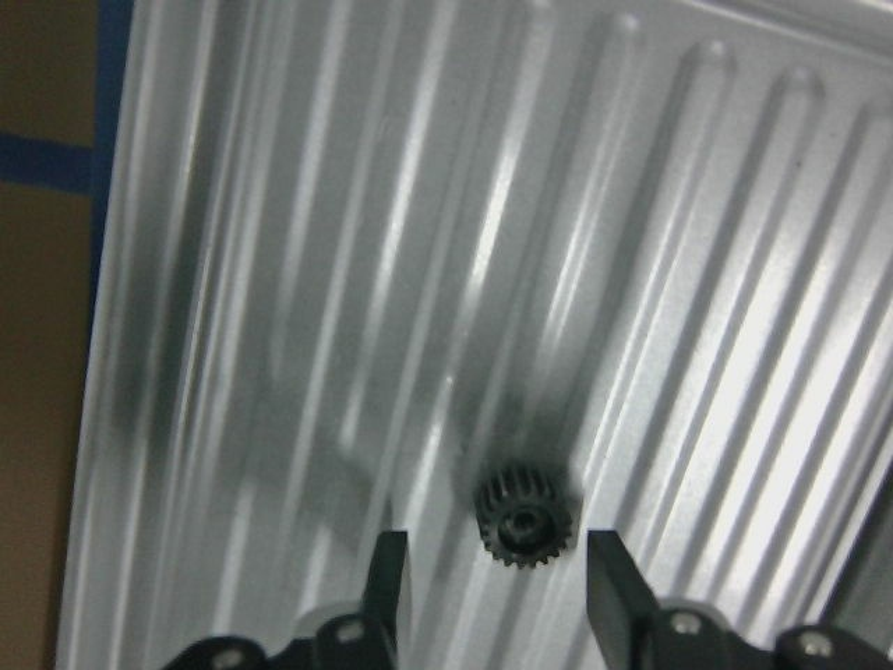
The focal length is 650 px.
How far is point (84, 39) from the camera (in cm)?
12.9
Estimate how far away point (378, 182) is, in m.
0.14
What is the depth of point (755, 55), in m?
0.13
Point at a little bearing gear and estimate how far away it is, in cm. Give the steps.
Location: (519, 503)
Endpoints: (502, 468), (539, 561)
Size in pixels = √((539 - 502)² + (561 - 468)²) = 100 px
True size ≈ 2.2 cm
Depth = focal length × true size / size in pixels = 650 × 2.2 / 100 = 14.3 cm
